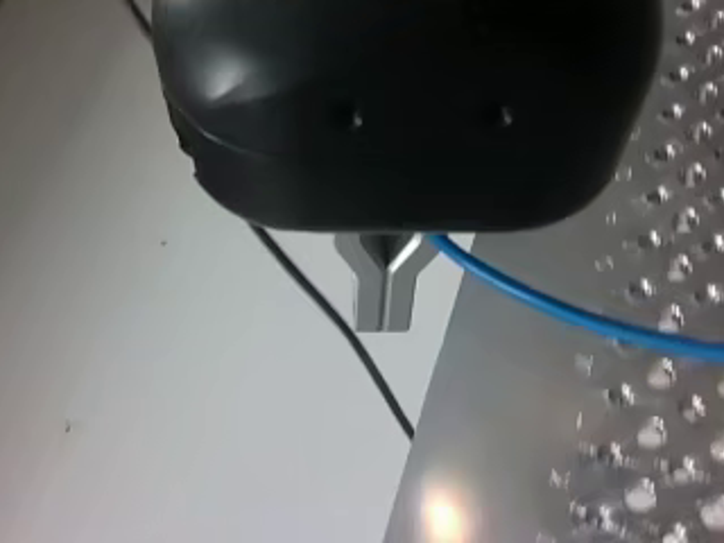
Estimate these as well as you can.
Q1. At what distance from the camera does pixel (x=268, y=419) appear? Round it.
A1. 99cm.

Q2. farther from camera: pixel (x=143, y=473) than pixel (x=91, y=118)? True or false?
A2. False.

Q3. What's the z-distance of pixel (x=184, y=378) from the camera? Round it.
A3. 108cm.

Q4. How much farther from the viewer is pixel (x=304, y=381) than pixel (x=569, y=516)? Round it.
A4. 79cm.

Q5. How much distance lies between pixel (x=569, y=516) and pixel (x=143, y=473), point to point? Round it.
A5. 93cm.

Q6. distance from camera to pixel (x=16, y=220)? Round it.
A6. 150cm.

